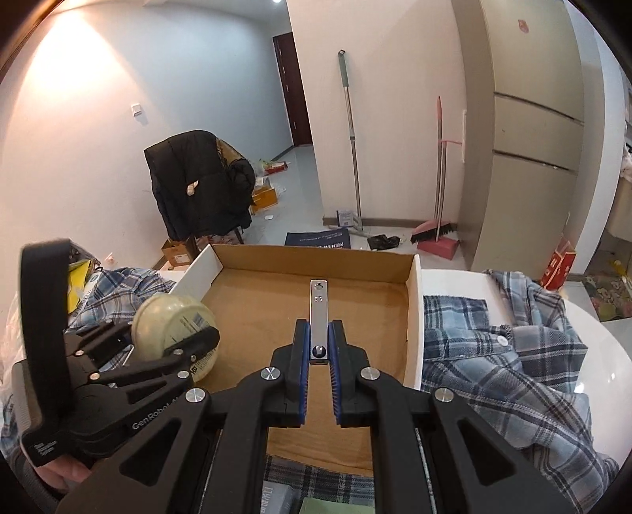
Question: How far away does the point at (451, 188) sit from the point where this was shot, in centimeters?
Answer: Approximately 127.9 centimeters.

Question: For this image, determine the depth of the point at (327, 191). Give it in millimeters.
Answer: Approximately 1596 millimeters.

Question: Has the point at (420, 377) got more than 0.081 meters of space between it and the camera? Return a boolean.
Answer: True

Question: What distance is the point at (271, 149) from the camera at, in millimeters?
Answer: Approximately 3302 millimeters.

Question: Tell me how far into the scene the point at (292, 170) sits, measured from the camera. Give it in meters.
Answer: Approximately 2.916 meters.

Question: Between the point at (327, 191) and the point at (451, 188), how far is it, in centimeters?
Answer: Approximately 82.0 centimeters.

